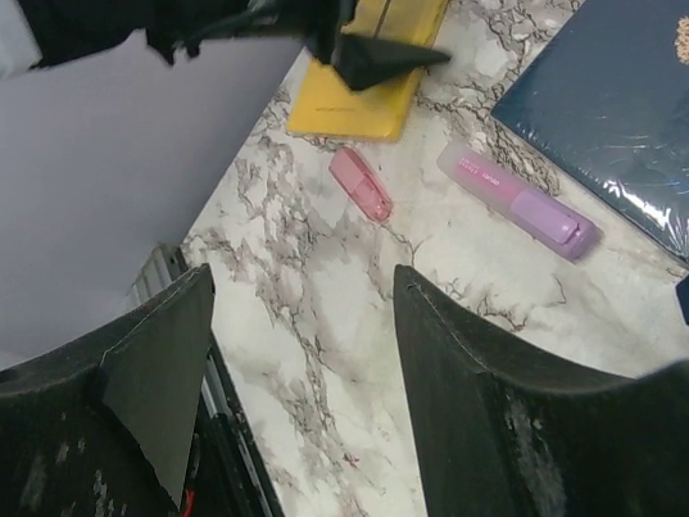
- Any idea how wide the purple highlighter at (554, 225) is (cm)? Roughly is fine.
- 2 cm
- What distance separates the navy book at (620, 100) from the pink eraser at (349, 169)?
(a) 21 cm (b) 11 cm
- a
